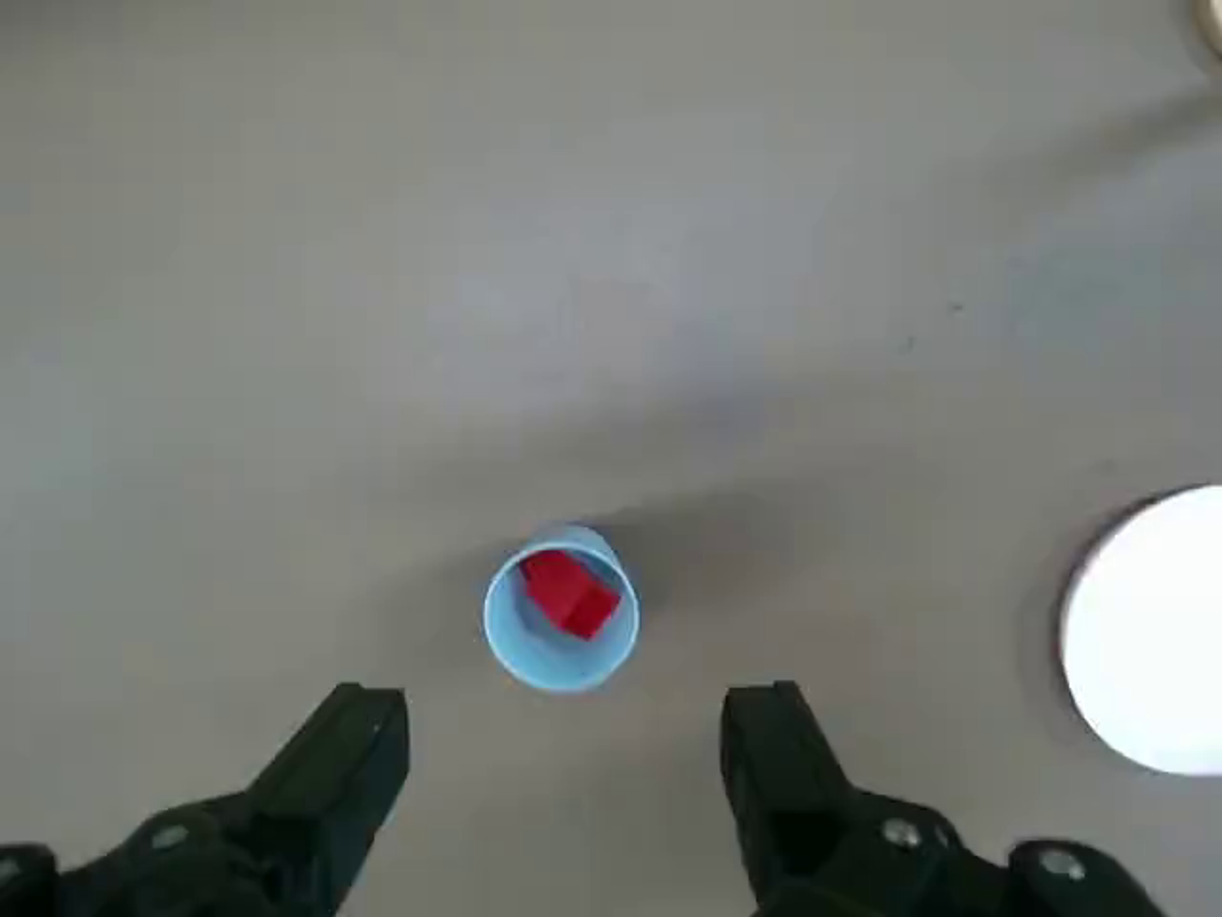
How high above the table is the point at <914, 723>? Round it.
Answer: Its height is 0 cm.
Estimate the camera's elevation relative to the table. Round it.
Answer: It's 43 cm up.
